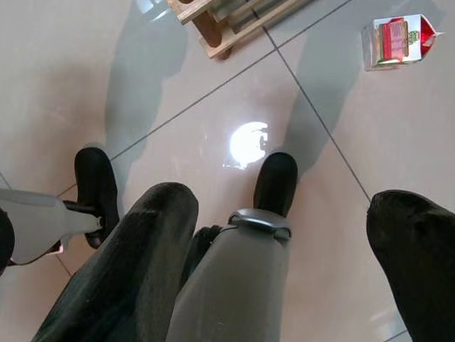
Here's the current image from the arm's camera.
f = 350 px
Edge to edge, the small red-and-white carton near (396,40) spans 0.071 metres.
